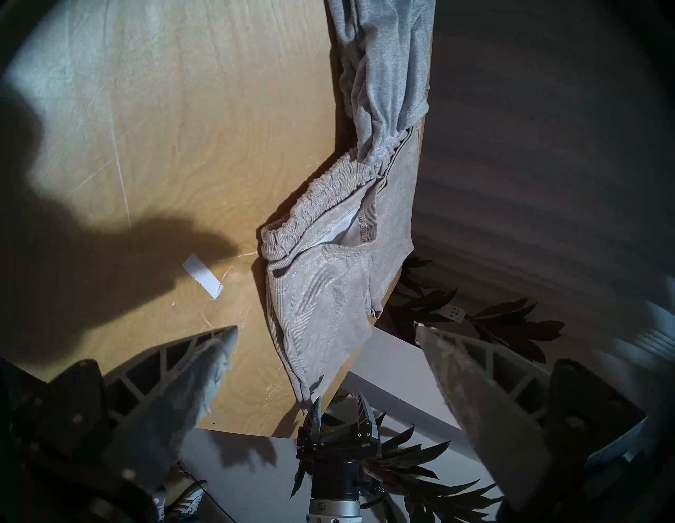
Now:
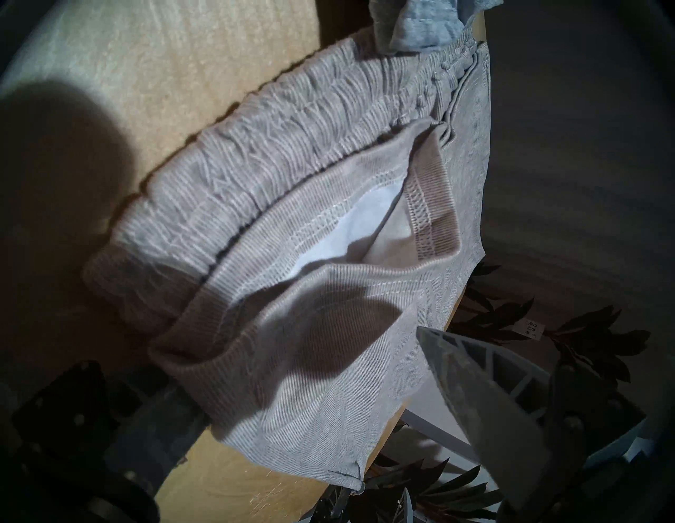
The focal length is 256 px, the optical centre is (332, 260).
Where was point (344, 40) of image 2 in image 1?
[344, 154]
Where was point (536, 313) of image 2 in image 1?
[459, 301]
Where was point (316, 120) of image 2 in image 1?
[330, 191]
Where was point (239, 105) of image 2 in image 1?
[308, 182]
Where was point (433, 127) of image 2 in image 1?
[377, 181]
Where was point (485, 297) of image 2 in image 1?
[418, 286]
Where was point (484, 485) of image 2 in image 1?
[419, 446]
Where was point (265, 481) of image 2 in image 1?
[276, 374]
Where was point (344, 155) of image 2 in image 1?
[337, 203]
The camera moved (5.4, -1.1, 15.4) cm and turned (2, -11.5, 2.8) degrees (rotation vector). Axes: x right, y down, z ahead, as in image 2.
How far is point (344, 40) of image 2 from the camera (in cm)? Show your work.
In image 1: (344, 154)
Lens distortion: too large to triangulate
Depth ≈ 8.7 cm
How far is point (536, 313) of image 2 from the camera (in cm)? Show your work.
In image 1: (459, 301)
Lens distortion: too large to triangulate
Depth ≈ 100.3 cm
